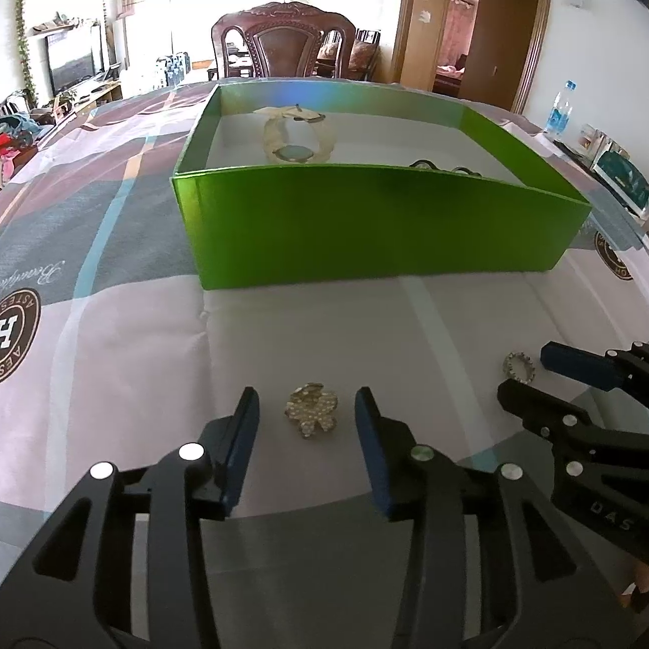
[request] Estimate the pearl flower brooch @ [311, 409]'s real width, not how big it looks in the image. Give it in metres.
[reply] Looks like 0.022 m.
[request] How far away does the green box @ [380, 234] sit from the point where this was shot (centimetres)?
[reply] Close to 14.8 cm.
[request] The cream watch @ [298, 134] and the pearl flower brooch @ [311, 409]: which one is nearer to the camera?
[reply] The pearl flower brooch, I think.
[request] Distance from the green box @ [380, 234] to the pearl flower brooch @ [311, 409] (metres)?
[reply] I'd say 0.091 m.
